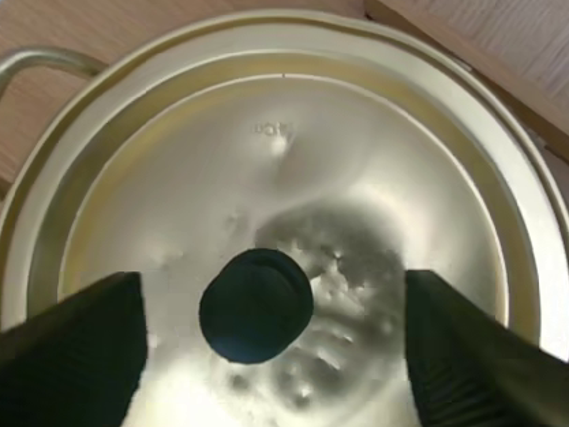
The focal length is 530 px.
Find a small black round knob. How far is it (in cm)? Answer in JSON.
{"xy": [255, 306], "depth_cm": 12.2}
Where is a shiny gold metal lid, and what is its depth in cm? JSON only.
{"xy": [295, 149], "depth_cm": 15.7}
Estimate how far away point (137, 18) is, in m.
0.245
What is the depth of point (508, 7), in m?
0.218
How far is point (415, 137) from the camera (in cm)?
15.4
